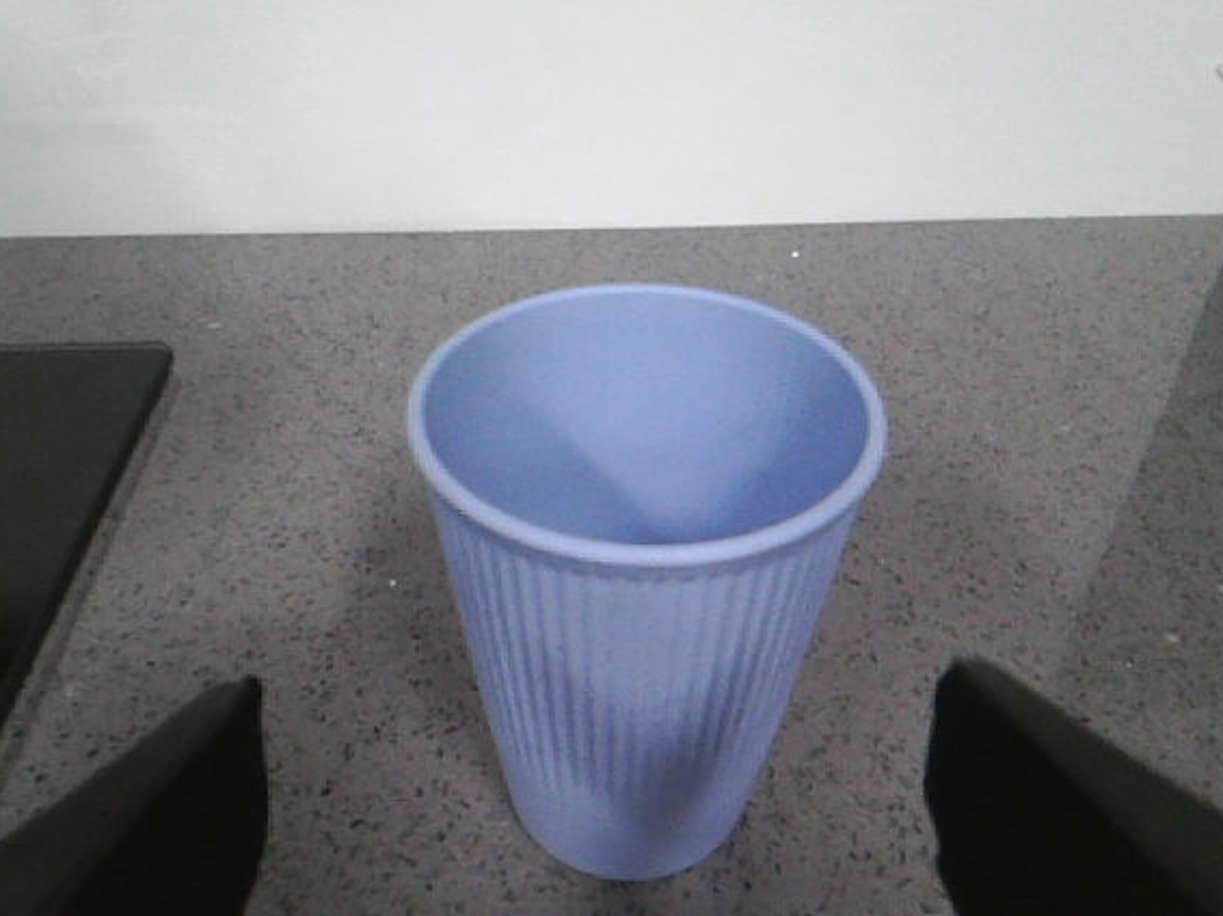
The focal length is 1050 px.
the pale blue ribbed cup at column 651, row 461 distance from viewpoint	234 mm
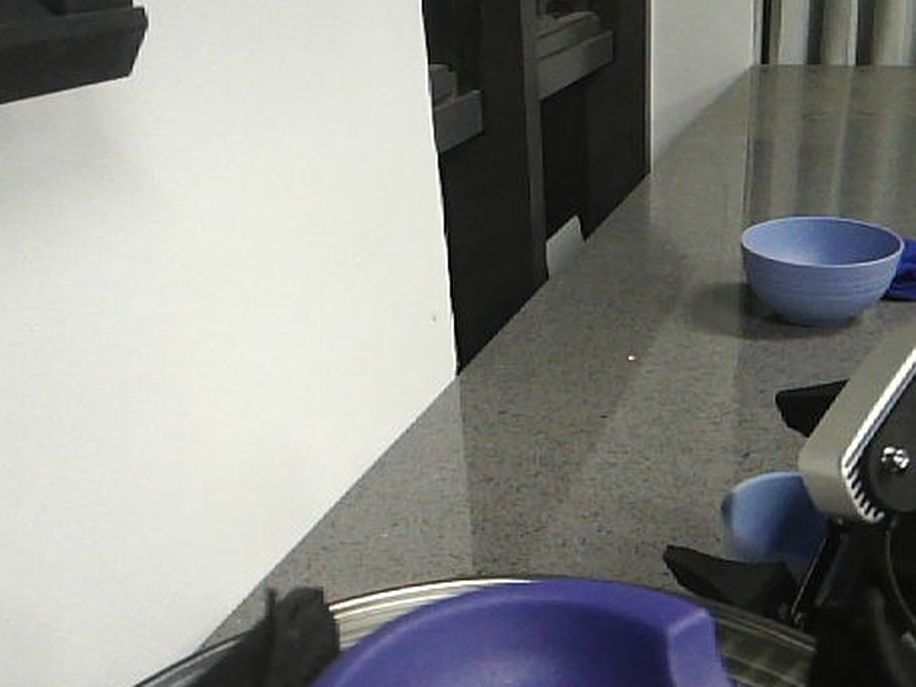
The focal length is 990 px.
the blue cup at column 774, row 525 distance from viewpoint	475 mm
